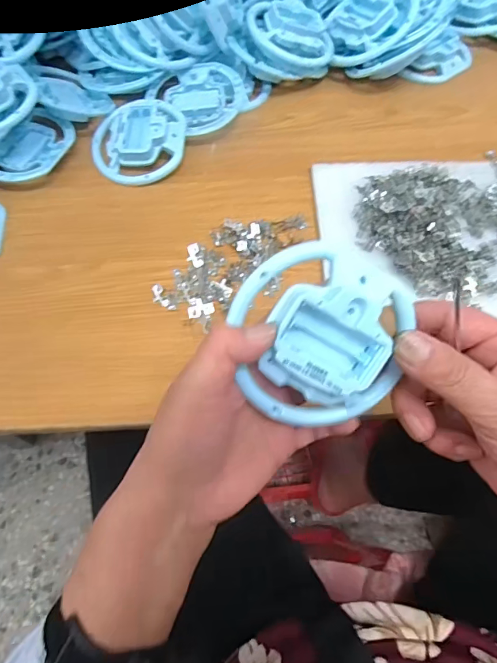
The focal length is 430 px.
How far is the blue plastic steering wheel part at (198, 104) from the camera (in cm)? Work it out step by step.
Edges: (181, 113), (238, 73)
True span ≈ 7.7 cm
Span in the image = √((238 - 181)² + (113 - 73)²) = 70 px
Distance = focal length × true span / span in the image = 430 × 7.7 / 70 = 47.3 cm
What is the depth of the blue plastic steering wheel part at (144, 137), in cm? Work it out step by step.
Edges: (91, 144), (185, 144)
True span ≈ 9.9 cm
Span in the image = 185 - 91 = 94 px
Distance = focal length × true span / span in the image = 430 × 9.9 / 94 = 45.3 cm
